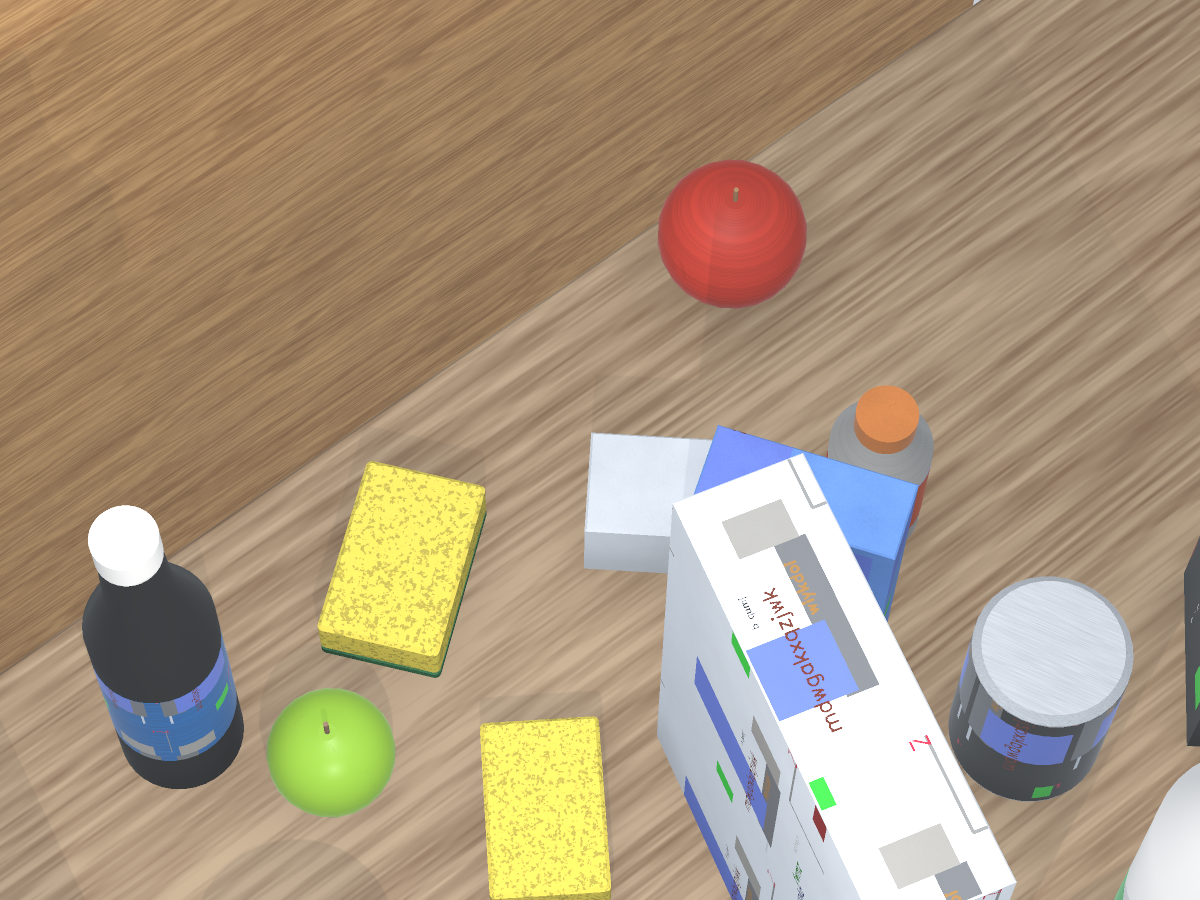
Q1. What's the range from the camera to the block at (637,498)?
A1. 159 cm

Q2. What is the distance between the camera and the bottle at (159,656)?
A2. 144 cm

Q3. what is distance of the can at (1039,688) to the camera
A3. 149 cm

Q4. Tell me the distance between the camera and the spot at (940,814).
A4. 129 cm

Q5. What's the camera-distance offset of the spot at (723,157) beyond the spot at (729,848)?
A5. 106 cm

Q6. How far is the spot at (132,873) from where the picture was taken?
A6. 156 cm

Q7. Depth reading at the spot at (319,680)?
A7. 160 cm

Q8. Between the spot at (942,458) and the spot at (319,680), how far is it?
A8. 33 cm

